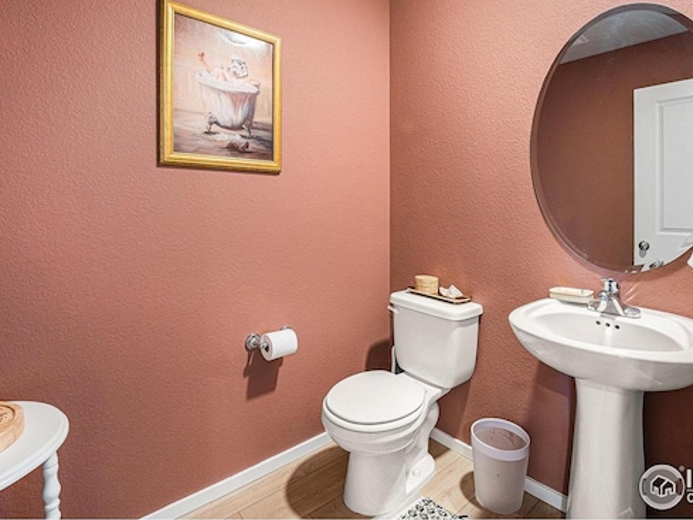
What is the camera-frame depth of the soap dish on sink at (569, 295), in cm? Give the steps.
Edge pixels: (548, 293), (594, 298)
True size parallel to the image plane: about 17.2 cm
Size in the image = sqrt((594 - 548)^2 + (298 - 293)^2) = 46 px
Focal length: about 390 px
Distance = focal length * true size / size in the image = 390 * 17.2 / 46 = 145.8 cm
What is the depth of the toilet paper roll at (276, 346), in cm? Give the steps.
Edge pixels: (260, 349), (298, 339)
True size parallel to the image plane: about 16.7 cm
Size in the image = sqrt((298 - 260)^2 + (349 - 339)^2) = 39 px
Distance = focal length * true size / size in the image = 390 * 16.7 / 39 = 167.0 cm
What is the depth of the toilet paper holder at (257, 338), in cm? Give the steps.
Edge pixels: (244, 342), (292, 329)
True size parallel to the image plane: about 21.1 cm
Size in the image = sqrt((292 - 244)^2 + (342 - 329)^2) = 50 px
Distance = focal length * true size / size in the image = 390 * 21.1 / 50 = 164.6 cm
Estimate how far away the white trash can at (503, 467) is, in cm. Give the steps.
Edge pixels: (500, 418), (500, 515)
True size parallel to the image plane: about 37.4 cm
Size in the image = 515 - 418 = 97 px
Distance = focal length * true size / size in the image = 390 * 37.4 / 97 = 150.4 cm
